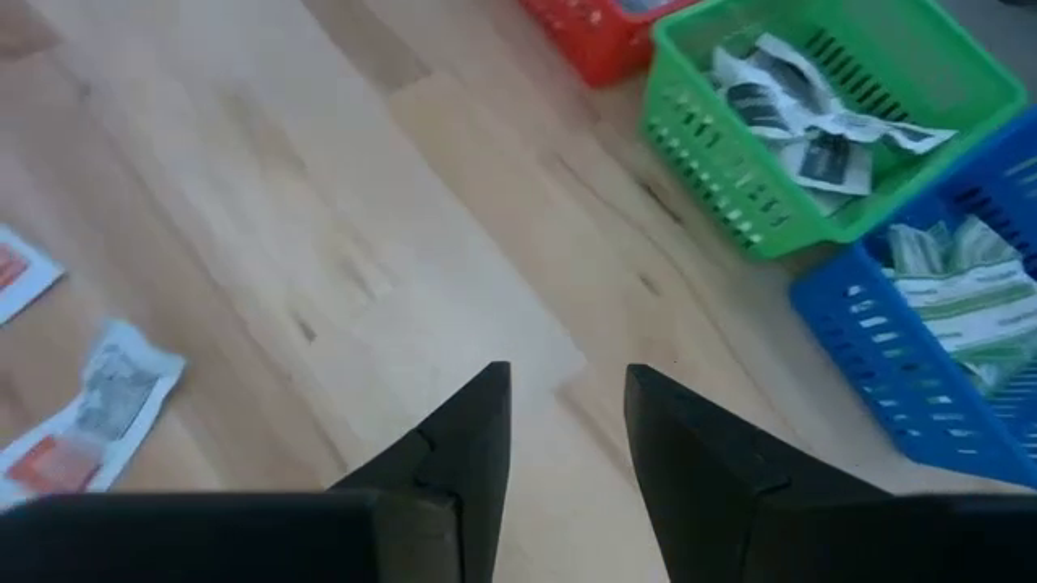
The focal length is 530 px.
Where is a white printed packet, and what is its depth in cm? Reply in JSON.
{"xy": [70, 455], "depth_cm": 16.5}
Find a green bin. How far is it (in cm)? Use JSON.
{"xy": [913, 73], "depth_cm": 26.5}
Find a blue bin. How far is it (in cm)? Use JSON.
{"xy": [960, 431], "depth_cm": 19.5}
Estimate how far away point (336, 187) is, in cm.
21.7
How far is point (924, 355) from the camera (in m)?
0.192
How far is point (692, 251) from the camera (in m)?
0.243
